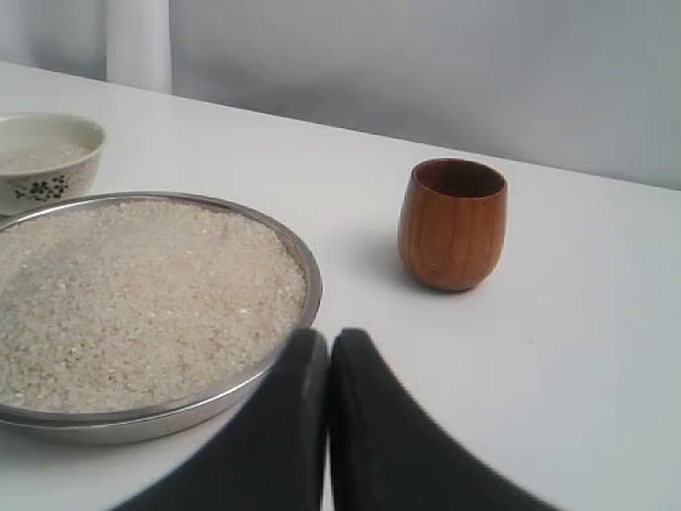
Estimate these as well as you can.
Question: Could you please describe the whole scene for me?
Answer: A white table holds a round metal tray filled with pale, rice-like grains, with a light patterned bowl behind it at the left edge. A brown wooden cup stands by itself on the right. The dark fingers of a gripper reach in from the bottom of the picture.

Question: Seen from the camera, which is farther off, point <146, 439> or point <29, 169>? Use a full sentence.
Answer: Measured from the camera, the farther of point <146, 439> and point <29, 169> is point <29, 169>.

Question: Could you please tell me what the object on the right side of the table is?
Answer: A reddish-brown wooden cup

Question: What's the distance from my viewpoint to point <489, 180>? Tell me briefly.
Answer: Point <489, 180> lies at roughly 18.8 in from the camera.

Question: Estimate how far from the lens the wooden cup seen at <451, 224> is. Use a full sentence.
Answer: Relative to the camera, the wooden cup seen at <451, 224> sits at a depth of 17.2 in.

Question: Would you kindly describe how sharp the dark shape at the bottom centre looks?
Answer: It looks blurry and out of focus, with soft edges.

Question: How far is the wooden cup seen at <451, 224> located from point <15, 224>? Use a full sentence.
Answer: The direct distance between the wooden cup seen at <451, 224> and point <15, 224> works out to 11.6 in.

